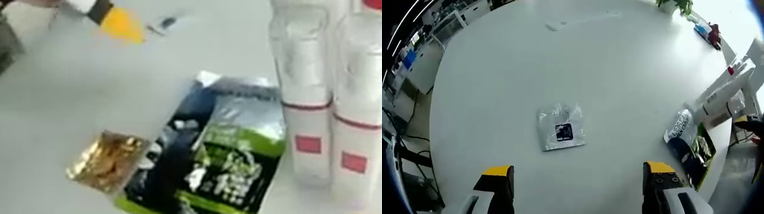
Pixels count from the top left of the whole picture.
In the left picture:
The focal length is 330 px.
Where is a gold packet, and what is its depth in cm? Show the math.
Position in the image: (104, 161)
Endpoints: (88, 186), (126, 135)
Span in the image = √((126 - 88)² + (186 - 135)²) = 64 px
Real span ≈ 6.1 cm
Depth = focal length · real span / span in the image = 330 · 6.1 / 64 = 31.5 cm
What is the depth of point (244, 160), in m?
0.233
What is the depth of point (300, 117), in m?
0.154
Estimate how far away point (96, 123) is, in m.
0.354
